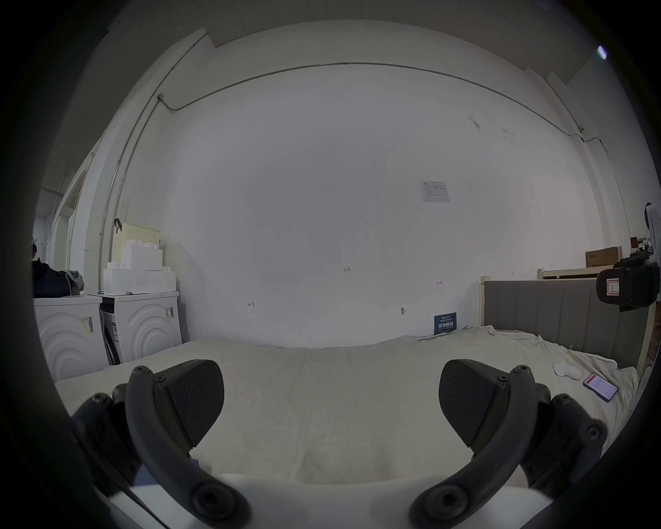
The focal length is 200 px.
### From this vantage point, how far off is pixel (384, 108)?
1.27 meters.

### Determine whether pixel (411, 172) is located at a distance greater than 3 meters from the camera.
Nope.

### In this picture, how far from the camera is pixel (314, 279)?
1.21 meters.

